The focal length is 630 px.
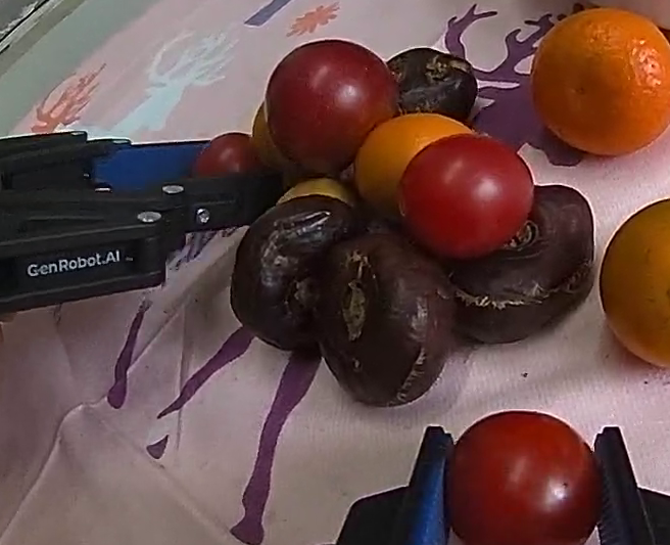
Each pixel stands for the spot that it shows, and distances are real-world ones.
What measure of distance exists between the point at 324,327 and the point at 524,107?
114 millimetres

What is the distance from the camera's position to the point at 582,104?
0.161m

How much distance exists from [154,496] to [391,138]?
0.122 m

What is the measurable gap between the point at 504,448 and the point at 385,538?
1.07 inches

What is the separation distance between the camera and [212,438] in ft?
0.580

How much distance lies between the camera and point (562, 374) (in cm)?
13.9

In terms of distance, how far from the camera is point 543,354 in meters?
0.145

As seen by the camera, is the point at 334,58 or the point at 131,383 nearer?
the point at 334,58

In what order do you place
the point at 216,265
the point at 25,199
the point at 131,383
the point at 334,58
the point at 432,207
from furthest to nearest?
the point at 216,265
the point at 131,383
the point at 334,58
the point at 25,199
the point at 432,207

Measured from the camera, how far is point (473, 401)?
0.146 meters

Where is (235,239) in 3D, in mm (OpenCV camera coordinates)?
(-38, -12, 236)

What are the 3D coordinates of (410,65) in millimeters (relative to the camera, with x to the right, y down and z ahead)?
(24, -73, 216)

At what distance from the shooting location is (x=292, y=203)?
0.542 feet

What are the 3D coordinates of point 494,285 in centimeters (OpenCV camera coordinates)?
(3.7, 0.3, 14.1)

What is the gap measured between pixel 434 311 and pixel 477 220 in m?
0.022

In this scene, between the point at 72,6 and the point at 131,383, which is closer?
the point at 131,383

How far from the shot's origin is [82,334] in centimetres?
24.4

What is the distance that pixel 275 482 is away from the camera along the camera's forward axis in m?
0.157

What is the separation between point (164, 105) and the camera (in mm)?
353

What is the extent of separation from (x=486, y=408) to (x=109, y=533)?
0.390 feet

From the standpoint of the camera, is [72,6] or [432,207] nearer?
[432,207]

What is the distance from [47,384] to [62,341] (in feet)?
0.071

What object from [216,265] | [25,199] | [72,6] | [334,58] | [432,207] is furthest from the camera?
[72,6]
